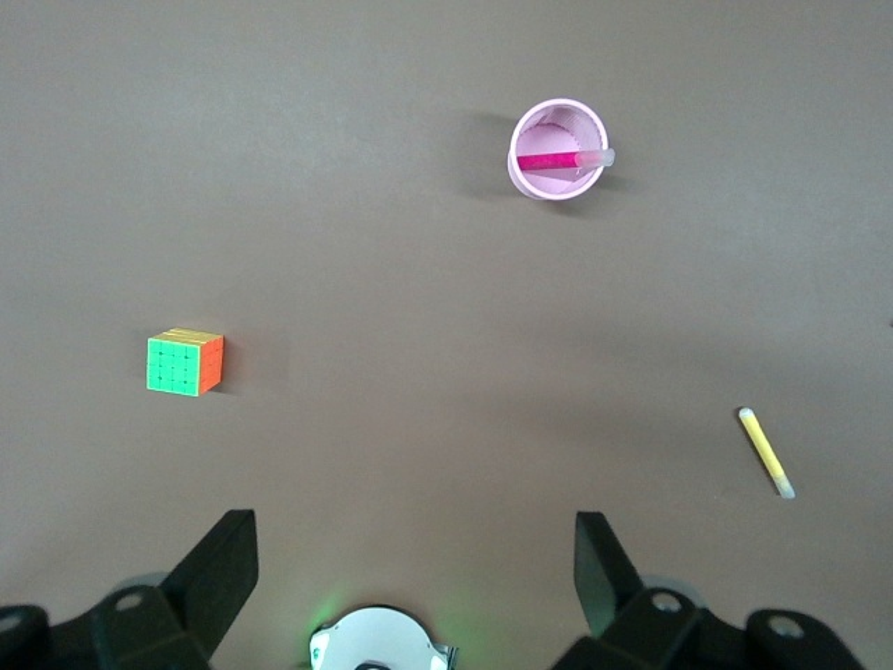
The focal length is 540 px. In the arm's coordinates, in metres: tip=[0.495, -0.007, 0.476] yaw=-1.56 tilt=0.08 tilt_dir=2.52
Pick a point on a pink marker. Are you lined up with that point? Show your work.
Pink marker: pixel (572, 159)
Where the gripper would land: (460, 333)
Gap right in the picture ≈ 0.114 m
Gap up in the picture ≈ 0.178 m
Picture right, in the arm's axes = (cos(yaw), sin(yaw)) = (cos(-1.56), sin(-1.56)) = (0.011, -1.000)
Picture up, in the arm's axes = (-sin(yaw), cos(yaw)) = (1.000, 0.011)
Move = gap right · picture right + gap up · picture up = 0.114 · (0.011, -1.000) + 0.178 · (1.000, 0.011) = (0.179, -0.112) m
Target = tip + move = (0.495, -0.007) + (0.179, -0.112) = (0.674, -0.119) m
Length of the move = √(0.179² + (-0.112)²) = 0.211 m
Lined up (within 0.02 m)? 0.211 ≥ 0.02, so no
